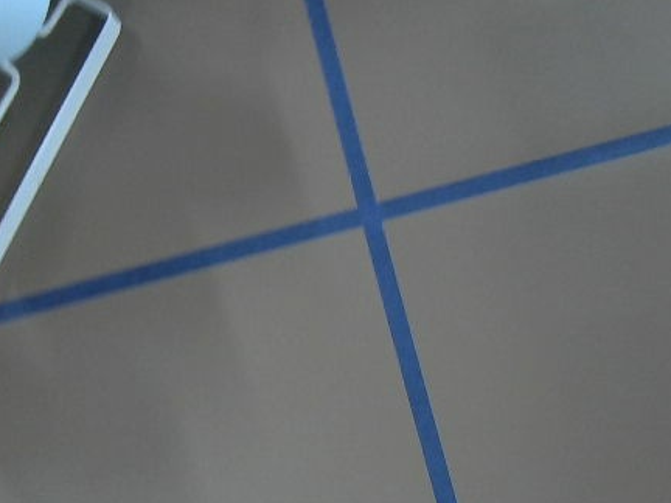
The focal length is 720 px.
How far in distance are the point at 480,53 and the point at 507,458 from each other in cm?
20.9

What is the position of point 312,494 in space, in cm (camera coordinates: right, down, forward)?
(-1.1, 12.1, 35.4)

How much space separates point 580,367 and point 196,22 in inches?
10.42

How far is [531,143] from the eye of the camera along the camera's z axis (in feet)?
1.222

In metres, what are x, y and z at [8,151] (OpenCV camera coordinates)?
(-0.164, -0.050, 0.380)

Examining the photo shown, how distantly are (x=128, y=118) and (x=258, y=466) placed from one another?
0.189m

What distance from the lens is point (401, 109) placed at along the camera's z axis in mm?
378

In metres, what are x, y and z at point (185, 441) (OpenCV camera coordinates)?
(-0.074, 0.095, 0.360)

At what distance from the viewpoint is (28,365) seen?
1.207 feet

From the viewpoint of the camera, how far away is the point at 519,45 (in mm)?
379

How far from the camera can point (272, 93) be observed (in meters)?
0.381

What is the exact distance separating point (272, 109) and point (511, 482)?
225mm

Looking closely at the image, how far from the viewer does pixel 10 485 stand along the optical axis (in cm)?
36.1

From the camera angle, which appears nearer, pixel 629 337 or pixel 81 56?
pixel 629 337

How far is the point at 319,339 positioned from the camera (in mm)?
364

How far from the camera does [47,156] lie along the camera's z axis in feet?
1.241

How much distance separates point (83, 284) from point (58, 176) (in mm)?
57

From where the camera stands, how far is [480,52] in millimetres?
380

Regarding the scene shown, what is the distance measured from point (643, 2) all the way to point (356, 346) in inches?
9.27

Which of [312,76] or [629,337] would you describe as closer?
[629,337]
